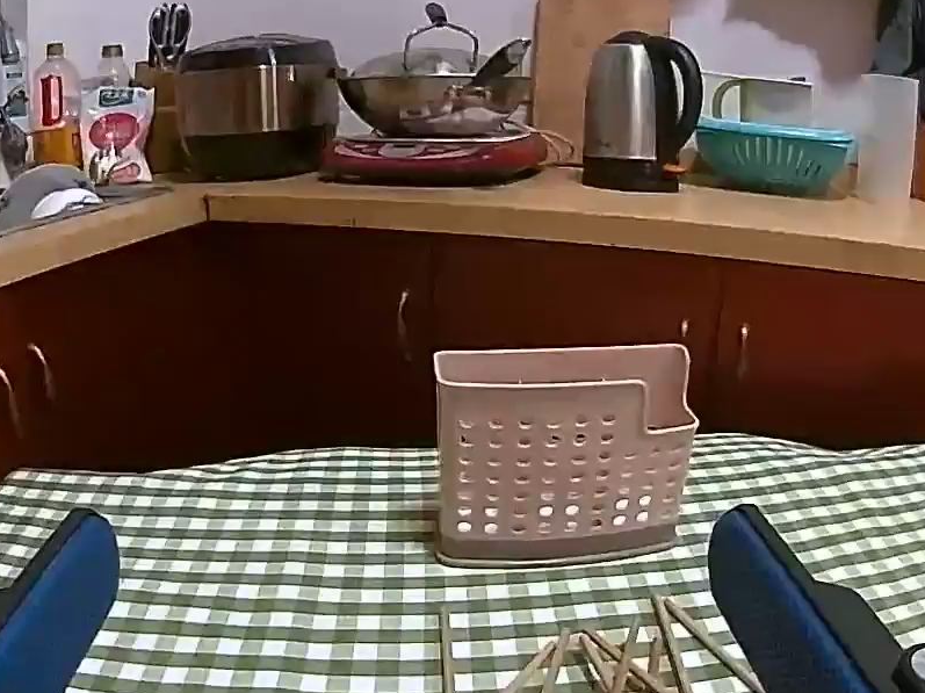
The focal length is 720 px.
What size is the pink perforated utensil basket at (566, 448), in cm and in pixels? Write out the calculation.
Physical size ≈ 15.6 cm
Edge pixels: (562, 348), (569, 562)
Size in the image = √((569 − 562)² + (562 − 348)²) = 214 px
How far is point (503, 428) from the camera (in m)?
0.458
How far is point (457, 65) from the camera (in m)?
0.990
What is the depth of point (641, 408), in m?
0.455
